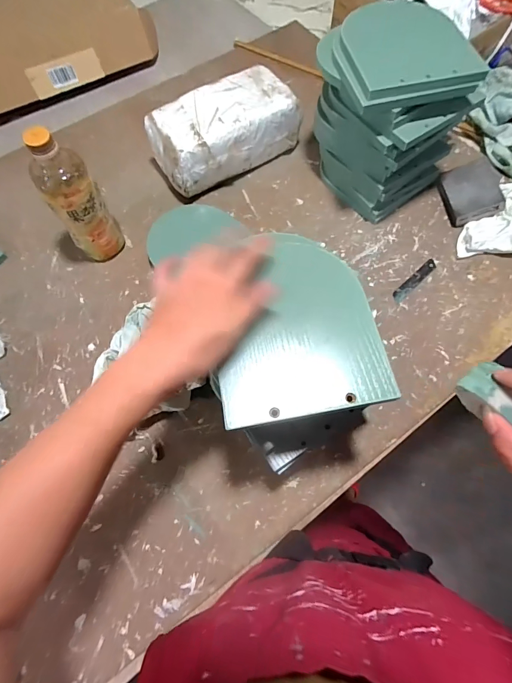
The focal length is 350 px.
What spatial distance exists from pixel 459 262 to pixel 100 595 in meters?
0.68

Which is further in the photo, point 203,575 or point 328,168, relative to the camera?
point 328,168

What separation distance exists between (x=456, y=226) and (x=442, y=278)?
10.7 cm

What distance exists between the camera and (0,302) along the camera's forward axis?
56.0 cm

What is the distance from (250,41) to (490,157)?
0.59m

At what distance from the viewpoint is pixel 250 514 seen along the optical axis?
1.411ft

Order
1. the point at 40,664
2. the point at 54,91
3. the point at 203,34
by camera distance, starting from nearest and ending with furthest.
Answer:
the point at 40,664, the point at 54,91, the point at 203,34

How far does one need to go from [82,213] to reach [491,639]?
584mm

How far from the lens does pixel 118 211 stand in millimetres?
624

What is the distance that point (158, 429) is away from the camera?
0.47 m

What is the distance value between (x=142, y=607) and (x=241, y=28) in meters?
1.12

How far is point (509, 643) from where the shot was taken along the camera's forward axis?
208 millimetres

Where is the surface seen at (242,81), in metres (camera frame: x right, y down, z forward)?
(-0.022, -0.431, 0.581)

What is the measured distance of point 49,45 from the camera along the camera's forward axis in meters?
0.69

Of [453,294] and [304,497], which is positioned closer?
[304,497]

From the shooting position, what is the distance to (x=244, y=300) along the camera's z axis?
0.29 metres

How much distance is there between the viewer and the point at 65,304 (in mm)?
554

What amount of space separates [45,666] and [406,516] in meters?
1.24

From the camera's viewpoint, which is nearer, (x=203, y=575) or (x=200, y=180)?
(x=203, y=575)

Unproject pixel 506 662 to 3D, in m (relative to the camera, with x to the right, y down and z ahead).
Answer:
(0.140, 0.179, 0.196)

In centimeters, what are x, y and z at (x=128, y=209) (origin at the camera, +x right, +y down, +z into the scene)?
(-23.0, -23.8, 62.9)

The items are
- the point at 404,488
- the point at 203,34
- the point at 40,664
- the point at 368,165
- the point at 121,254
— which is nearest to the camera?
the point at 40,664

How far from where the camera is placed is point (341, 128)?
1.717 ft
